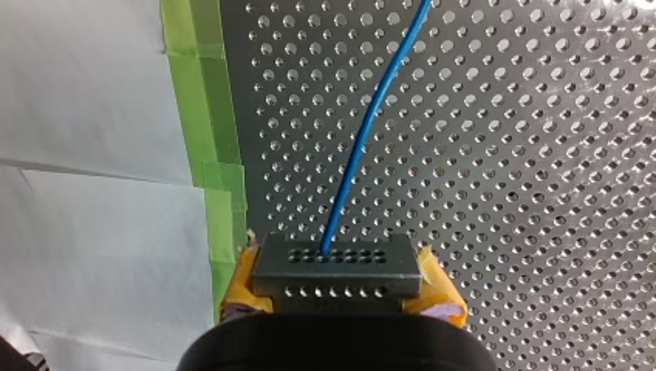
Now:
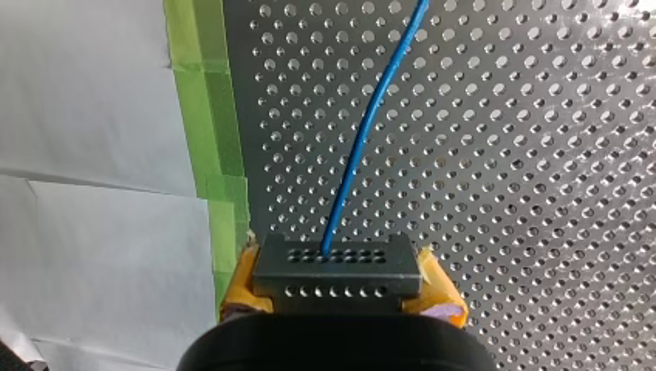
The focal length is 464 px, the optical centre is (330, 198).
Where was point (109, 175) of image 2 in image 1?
[103, 164]
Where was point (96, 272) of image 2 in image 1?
[92, 263]
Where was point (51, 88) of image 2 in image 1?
[44, 75]
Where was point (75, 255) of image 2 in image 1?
[70, 246]
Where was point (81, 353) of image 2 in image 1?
[78, 345]
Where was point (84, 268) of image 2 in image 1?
[79, 258]
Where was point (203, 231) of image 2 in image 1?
[200, 220]
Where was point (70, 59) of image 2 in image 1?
[62, 45]
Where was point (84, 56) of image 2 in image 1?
[77, 41]
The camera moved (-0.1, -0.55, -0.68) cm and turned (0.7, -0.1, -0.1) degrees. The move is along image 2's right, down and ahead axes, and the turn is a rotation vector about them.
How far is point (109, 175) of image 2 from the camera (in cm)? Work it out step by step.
Match in image 1: (103, 164)
Lens distortion: small
Corrected for the turn = (103, 164) rotated by (-0.7, 0.1, 0.1) degrees = (104, 169)
Shift in y = 169 − 175 = -6 px, too small to triangulate
Depth ≈ 45.6 cm
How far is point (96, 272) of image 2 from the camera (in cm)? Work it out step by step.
Match in image 1: (92, 263)
Lens distortion: small
Corrected for the turn = (92, 263) rotated by (-0.7, 0.1, 0.1) degrees = (92, 268)
Shift in x = 92 − 96 = -4 px, too small to triangulate
Depth ≈ 52.3 cm
